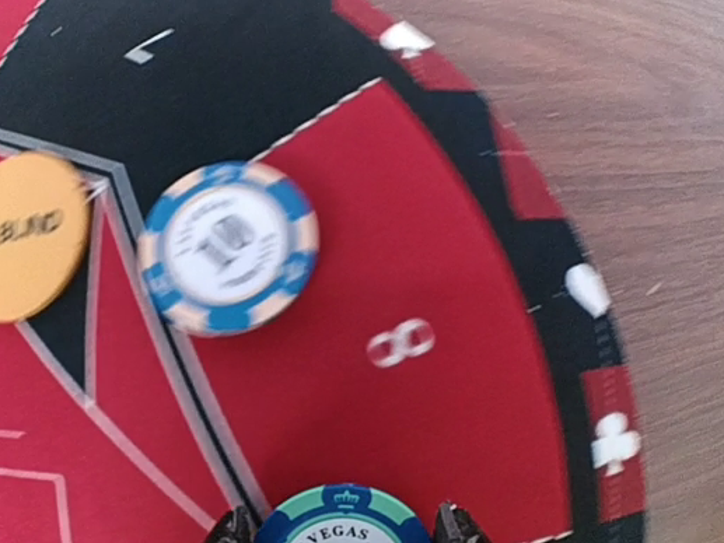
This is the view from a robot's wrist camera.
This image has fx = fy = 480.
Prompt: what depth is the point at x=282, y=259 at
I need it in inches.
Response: 4.1

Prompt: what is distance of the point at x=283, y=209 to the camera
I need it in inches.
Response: 4.2

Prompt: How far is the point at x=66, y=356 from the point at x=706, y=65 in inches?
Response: 10.0

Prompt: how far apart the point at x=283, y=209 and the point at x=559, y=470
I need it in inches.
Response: 3.7

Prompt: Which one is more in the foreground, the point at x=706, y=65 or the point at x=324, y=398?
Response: point at x=324, y=398

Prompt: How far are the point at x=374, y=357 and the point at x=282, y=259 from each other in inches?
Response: 1.2

